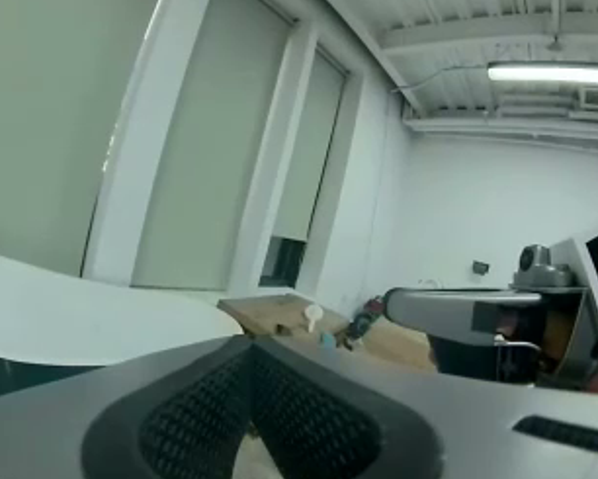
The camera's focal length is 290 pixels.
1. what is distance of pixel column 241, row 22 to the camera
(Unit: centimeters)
Depth: 161.0cm.
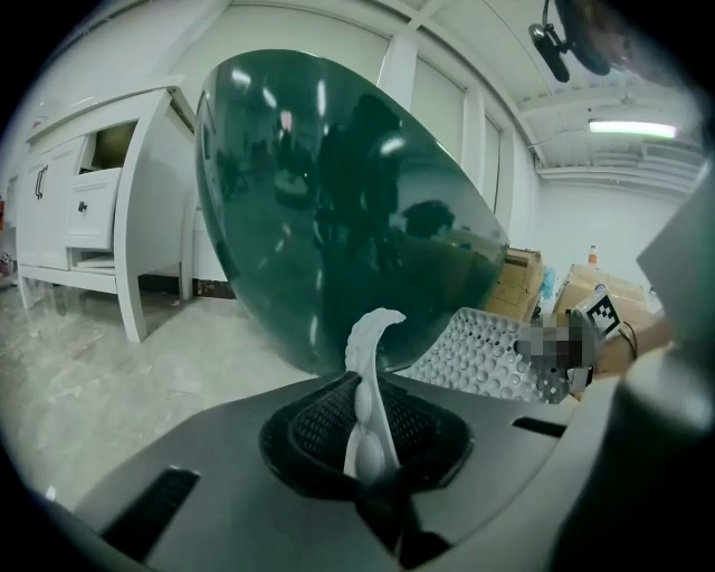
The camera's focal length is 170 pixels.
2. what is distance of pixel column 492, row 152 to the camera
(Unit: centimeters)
Depth: 148.3cm.
